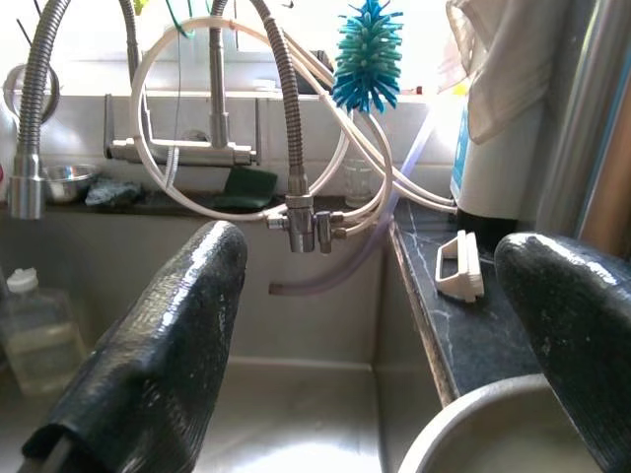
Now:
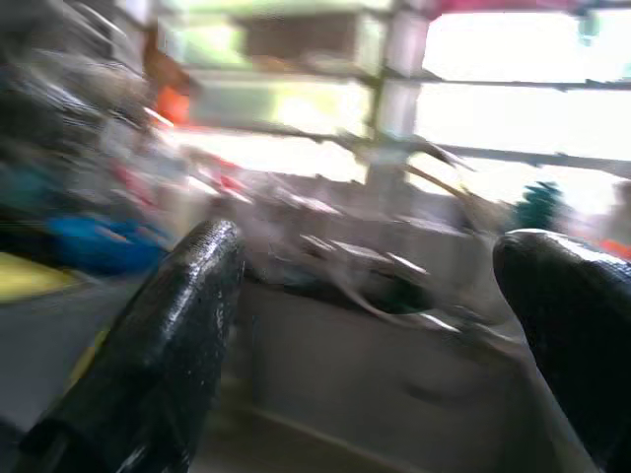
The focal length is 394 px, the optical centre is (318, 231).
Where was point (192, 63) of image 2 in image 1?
out of view
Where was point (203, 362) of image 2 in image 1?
on the gripper
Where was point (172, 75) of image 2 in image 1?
out of view
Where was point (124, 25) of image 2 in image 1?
out of view
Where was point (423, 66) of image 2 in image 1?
out of view
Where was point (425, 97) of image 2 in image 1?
out of view
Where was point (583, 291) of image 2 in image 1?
on the gripper
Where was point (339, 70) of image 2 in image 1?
out of view
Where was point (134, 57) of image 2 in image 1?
out of view
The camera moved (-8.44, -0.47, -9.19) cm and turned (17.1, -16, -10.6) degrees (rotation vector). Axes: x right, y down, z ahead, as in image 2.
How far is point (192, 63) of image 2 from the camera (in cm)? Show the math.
Match in image 1: out of view, so can't triangulate
Estimated depth ≈ 84.5 cm
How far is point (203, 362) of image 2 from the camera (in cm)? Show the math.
Match in image 1: it moves with the camera, so can't triangulate
Estimated depth ≈ 6.9 cm
